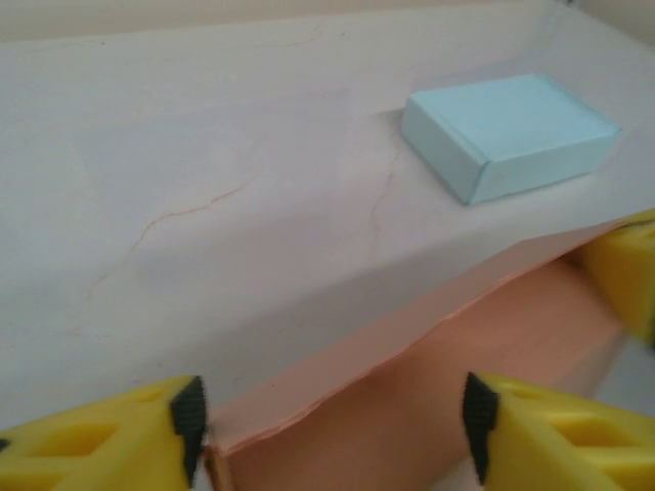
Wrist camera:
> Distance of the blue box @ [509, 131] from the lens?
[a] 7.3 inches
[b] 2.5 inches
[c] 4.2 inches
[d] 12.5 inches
d
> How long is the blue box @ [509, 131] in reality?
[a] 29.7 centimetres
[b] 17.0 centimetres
b
